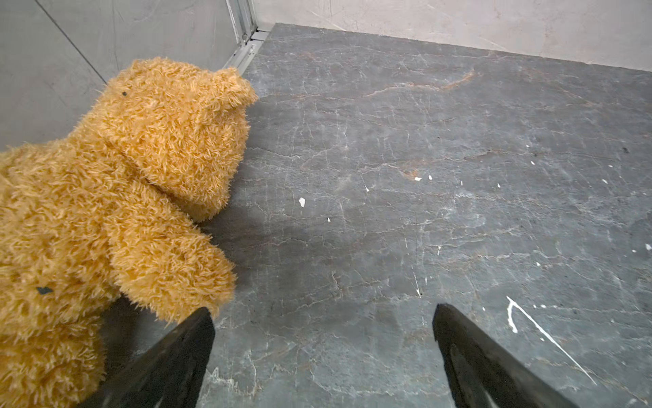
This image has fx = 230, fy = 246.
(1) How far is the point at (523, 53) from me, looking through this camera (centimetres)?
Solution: 38.0
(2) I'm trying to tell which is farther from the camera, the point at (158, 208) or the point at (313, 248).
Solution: point at (313, 248)
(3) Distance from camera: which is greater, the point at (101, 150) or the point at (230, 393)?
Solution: point at (230, 393)
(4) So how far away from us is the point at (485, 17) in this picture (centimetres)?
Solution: 36.2
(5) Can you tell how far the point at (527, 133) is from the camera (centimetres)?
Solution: 28.4
